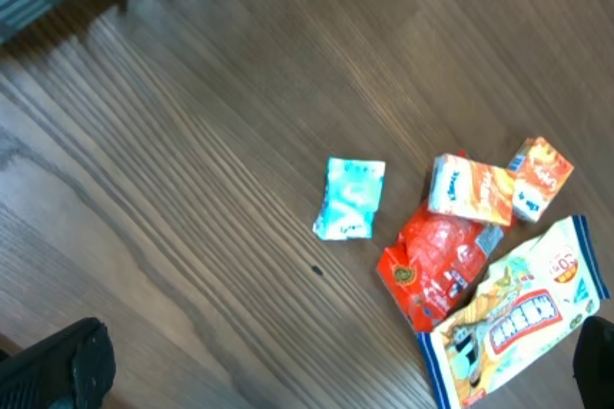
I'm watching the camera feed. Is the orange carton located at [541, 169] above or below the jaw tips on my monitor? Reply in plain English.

In the image, the orange carton located at [541, 169] is above the jaw tips.

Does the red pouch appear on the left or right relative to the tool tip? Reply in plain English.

Confirmed: right.

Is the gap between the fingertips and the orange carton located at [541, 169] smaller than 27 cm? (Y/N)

N

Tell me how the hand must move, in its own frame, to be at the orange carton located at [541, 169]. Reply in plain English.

The gripper should go 20 cm to the right, 13 cm down and 35 cm forward.

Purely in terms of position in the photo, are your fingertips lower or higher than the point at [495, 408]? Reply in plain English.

In the photo, the fingertips appear higher than the point at [495, 408].

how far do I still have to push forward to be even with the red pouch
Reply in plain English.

About 28 cm along the axis.

